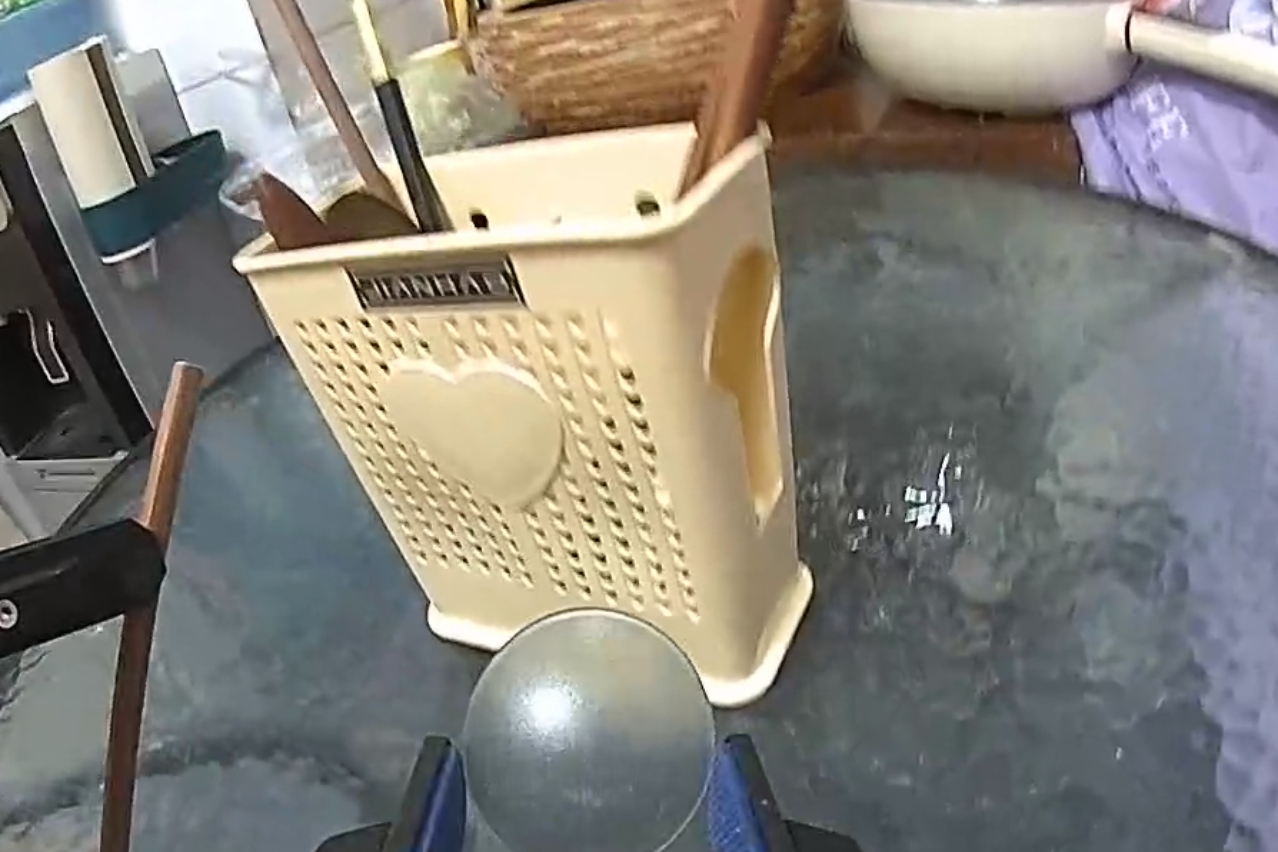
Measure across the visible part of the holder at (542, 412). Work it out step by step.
Actual size ≈ 13.6 cm
Edge pixels: (344, 455), (787, 405)
Apparent size = √((787 - 344)² + (455 - 405)²) = 446 px
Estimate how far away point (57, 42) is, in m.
0.762
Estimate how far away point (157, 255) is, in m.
0.912
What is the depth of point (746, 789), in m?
0.107
